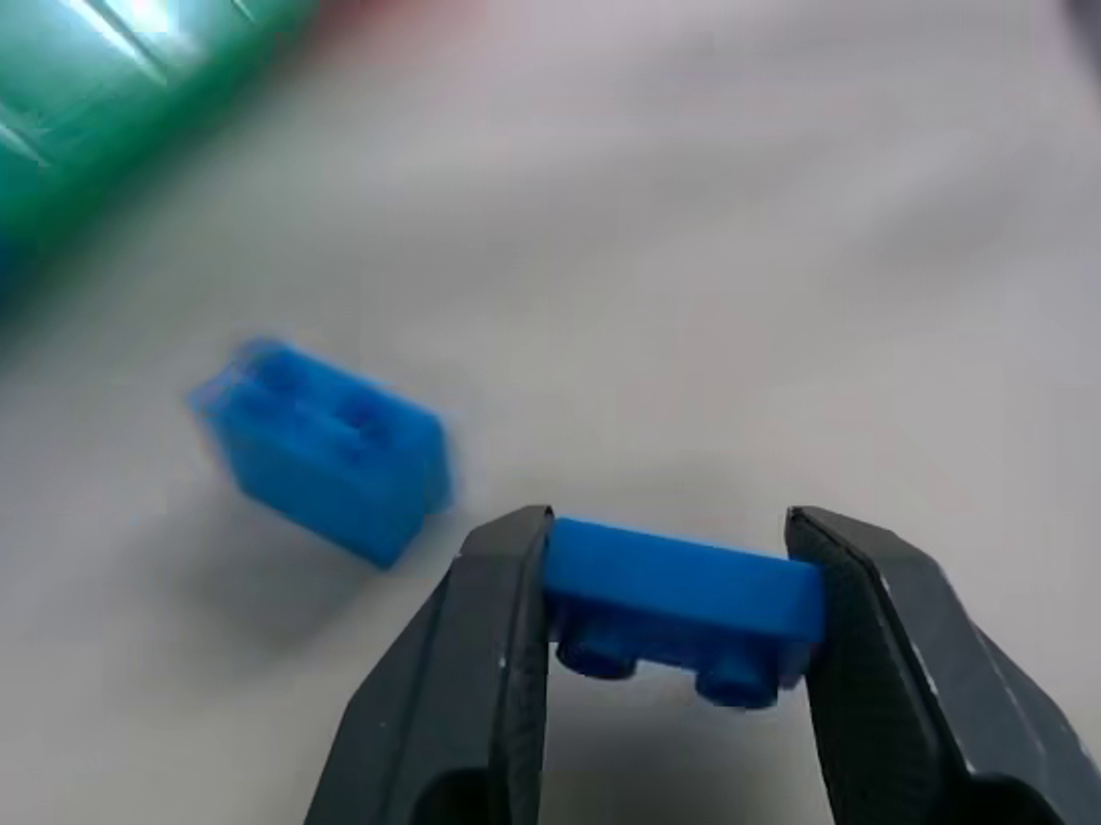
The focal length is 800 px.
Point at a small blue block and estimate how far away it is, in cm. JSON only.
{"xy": [676, 583], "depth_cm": 8.7}
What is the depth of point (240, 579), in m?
0.119
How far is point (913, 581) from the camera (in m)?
0.074
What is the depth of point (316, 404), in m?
0.112
